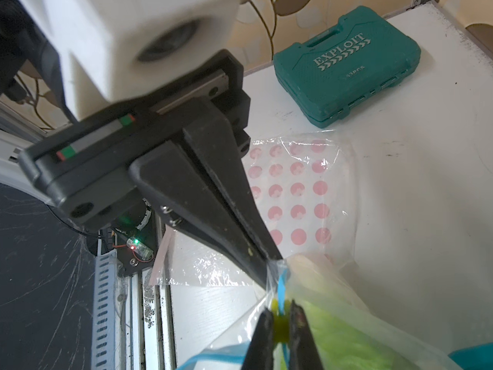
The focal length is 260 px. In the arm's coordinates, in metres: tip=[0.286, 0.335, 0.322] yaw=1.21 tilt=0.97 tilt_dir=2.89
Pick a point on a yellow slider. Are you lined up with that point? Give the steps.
Yellow slider: pixel (279, 326)
Going straight down, the gripper lands at: (313, 329)
Gap right in the image ≈ 0.002 m
Gap up in the image ≈ 0.000 m
Image right, in the arm's axes = (cos(yaw), sin(yaw)) = (cos(1.21), sin(1.21)) = (0.353, 0.936)
Image up, in the arm's axes = (-sin(yaw), cos(yaw)) = (-0.936, 0.353)
Move = gap right × image right + gap up × image up = 0.002 × (0.353, 0.936) + 0.000 × (-0.936, 0.353) = (0.001, 0.002) m
Target = tip + move = (0.286, 0.335) + (0.001, 0.002) = (0.287, 0.337) m
Length of the move = √(0.001² + 0.002²) = 0.002 m
Lined up (within 0.02 m)? 0.002 < 0.02, so yes
